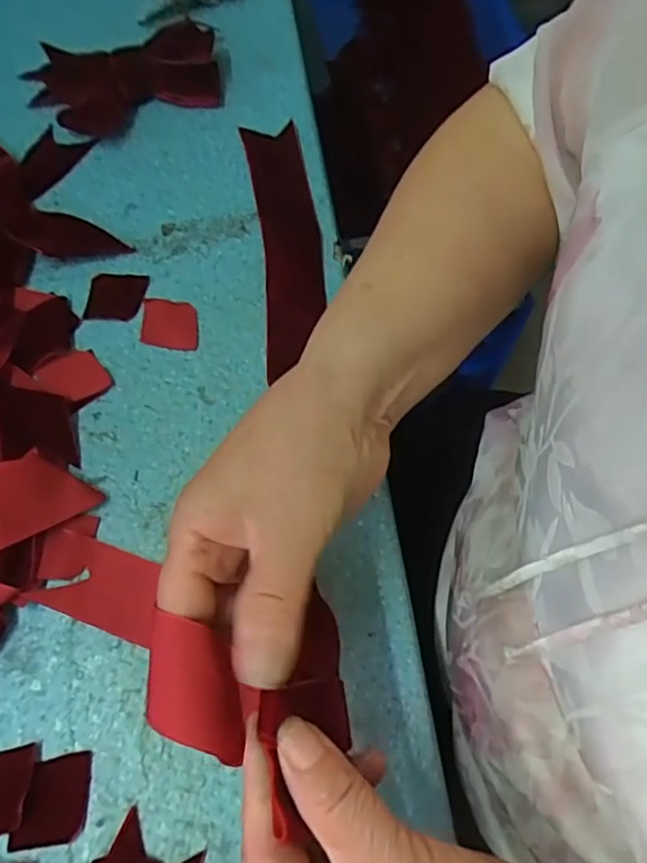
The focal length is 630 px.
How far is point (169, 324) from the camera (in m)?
0.381
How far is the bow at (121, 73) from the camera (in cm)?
45.8
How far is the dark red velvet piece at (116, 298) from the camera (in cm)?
39.2
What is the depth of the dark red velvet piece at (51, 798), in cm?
28.0
